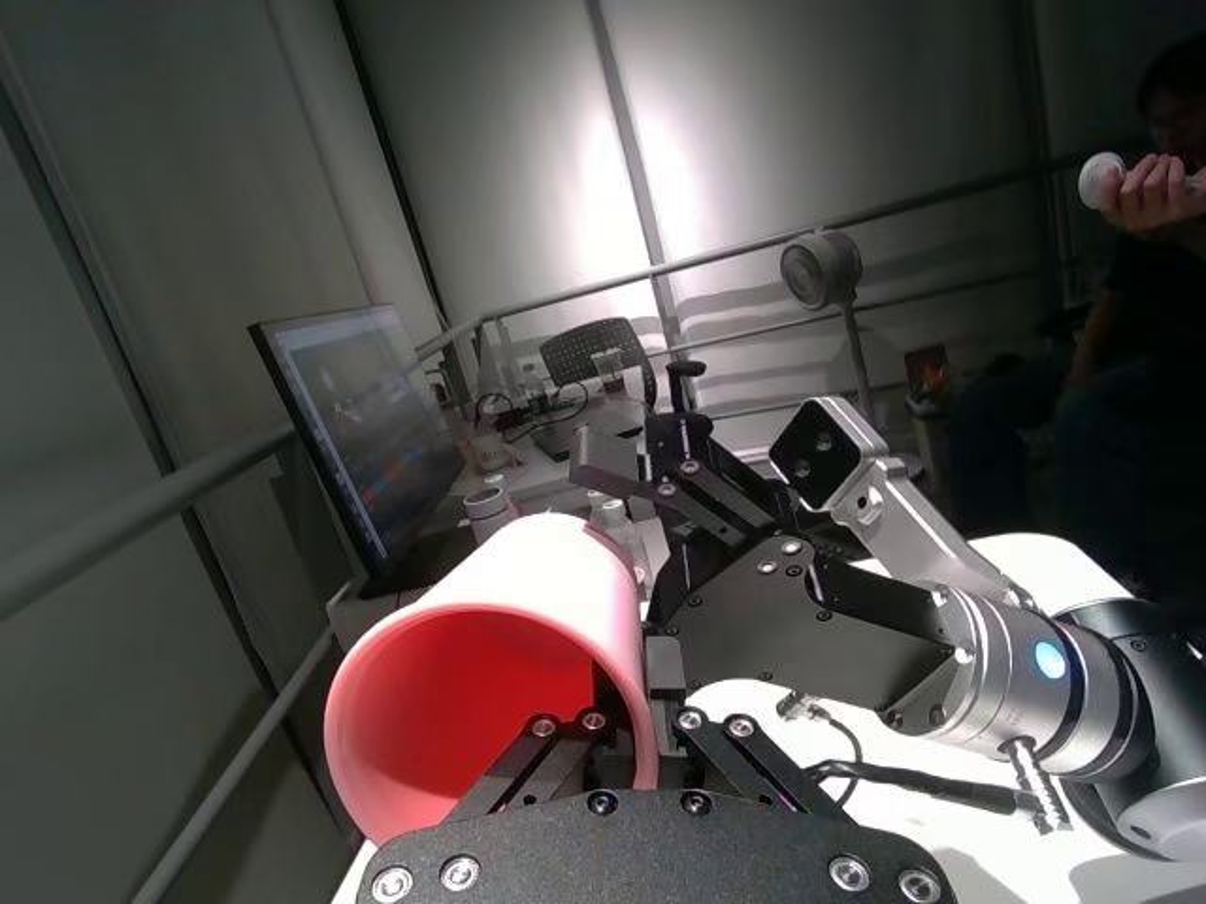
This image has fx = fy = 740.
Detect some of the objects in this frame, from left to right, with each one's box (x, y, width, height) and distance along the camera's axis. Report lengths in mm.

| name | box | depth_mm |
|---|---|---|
| black computer monitor | [249, 305, 215, 273] | 1122 |
| white cylindrical container | [464, 486, 54, 60] | 1151 |
| clear plastic bottle | [471, 394, 40, 79] | 1780 |
| clear plastic bottle | [520, 363, 30, 51] | 2499 |
| black mesh chair | [539, 316, 119, 93] | 2990 |
| clear plastic bottle | [599, 499, 53, 98] | 1113 |

